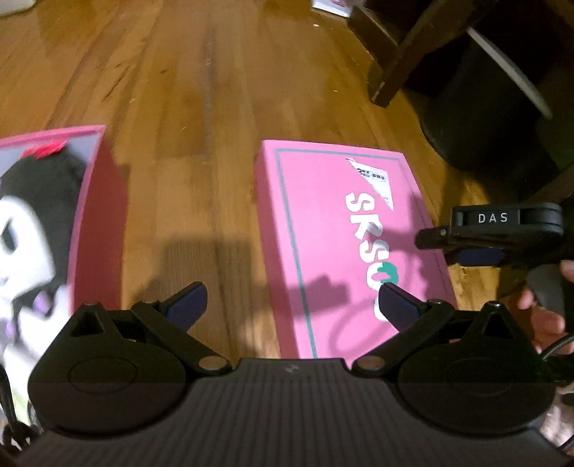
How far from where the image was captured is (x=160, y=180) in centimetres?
28.0

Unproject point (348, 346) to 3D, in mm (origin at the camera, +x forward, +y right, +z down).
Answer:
(209, 52, 96)

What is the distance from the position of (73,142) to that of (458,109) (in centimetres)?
55.4

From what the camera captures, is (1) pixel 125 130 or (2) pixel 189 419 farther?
(1) pixel 125 130

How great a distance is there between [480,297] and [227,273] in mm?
371

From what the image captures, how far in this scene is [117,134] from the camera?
0.289 m

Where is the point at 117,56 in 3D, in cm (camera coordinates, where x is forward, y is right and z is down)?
(34.8, -32.3, -32.9)

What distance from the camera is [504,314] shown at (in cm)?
6.8

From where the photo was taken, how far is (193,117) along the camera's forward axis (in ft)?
1.082

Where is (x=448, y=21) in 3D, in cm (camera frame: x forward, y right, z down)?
(26.1, 25.4, -33.0)

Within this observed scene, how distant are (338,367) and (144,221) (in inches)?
10.21

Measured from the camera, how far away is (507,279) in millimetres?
355

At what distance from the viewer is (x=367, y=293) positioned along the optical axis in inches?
9.12

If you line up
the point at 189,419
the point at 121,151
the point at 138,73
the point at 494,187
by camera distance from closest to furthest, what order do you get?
1. the point at 189,419
2. the point at 121,151
3. the point at 138,73
4. the point at 494,187

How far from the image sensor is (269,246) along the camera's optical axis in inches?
10.03

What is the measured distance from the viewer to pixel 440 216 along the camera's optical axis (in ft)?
1.224

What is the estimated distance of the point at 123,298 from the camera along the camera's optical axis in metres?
0.220

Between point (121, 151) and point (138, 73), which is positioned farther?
point (138, 73)

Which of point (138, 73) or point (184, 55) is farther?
point (184, 55)

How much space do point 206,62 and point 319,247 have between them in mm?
384

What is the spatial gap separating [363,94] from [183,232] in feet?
1.373

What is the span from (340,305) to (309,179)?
126 mm

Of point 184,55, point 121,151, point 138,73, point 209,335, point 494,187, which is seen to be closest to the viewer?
point 209,335
